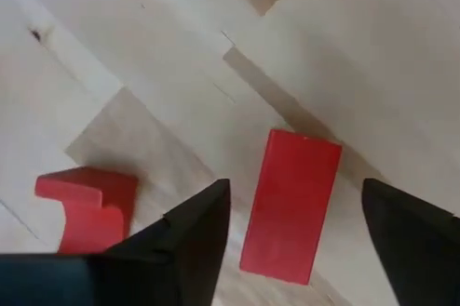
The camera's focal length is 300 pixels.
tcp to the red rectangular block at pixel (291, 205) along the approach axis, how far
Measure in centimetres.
1.2 cm

